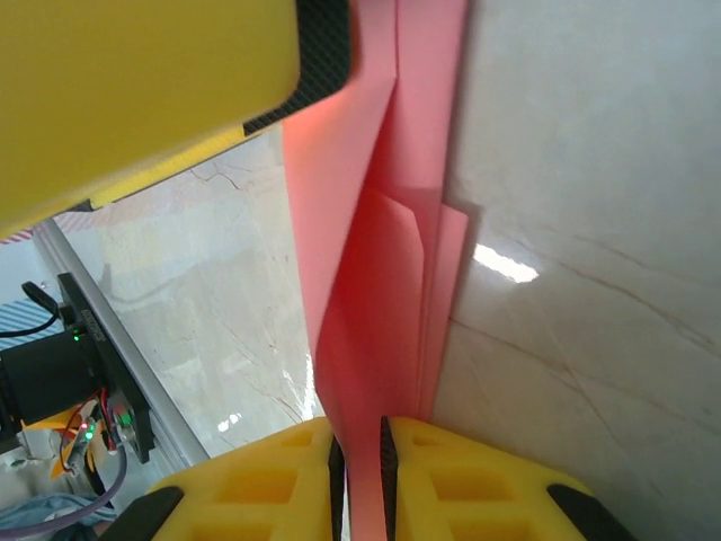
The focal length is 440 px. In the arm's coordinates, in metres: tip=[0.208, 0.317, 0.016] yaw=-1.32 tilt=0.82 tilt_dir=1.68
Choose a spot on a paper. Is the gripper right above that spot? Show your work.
Paper: pixel (379, 242)
Going straight down, the gripper lands at: (364, 437)
Gap right in the picture ≈ -0.001 m
Gap up in the picture ≈ 0.041 m
Picture right, in the arm's axes = (cos(yaw), sin(yaw)) = (cos(-1.32), sin(-1.32)) = (0.248, -0.969)
Picture up, in the arm's axes = (-sin(yaw), cos(yaw)) = (0.969, 0.248)
Move = gap right × picture right + gap up × picture up = -0.001 × (0.248, -0.969) + 0.041 × (0.969, 0.248) = (0.039, 0.011) m
New position = tip + move = (0.208, 0.317) + (0.039, 0.011) = (0.247, 0.328) m
Distance to move = √(0.039² + 0.011²) = 0.041 m
Lined up (within 0.02 m)? 0.041 ≥ 0.02, so no
